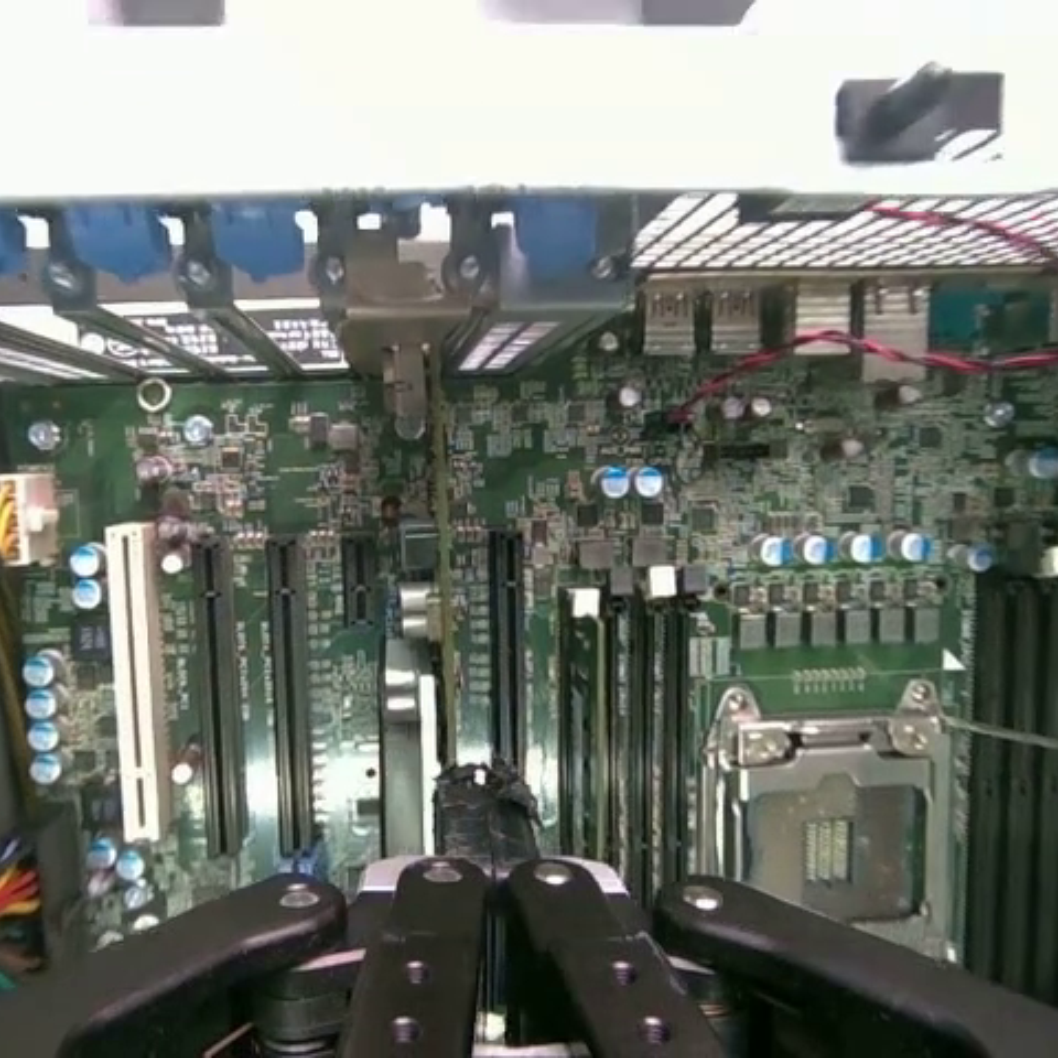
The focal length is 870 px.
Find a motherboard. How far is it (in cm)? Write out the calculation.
Pixel: (697, 618)
Opposite edges: (25, 612), (972, 622)
Span in the image = sqrt((972 - 25)**2 + (622 - 612)**2) = 947 px
Actual span ~ 27.4 cm
Depth = focal length * actual span / span in the image = 870 * 27.4 / 947 = 25.2 cm
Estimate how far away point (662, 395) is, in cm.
24.4
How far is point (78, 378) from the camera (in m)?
0.221
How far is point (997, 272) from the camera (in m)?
0.211
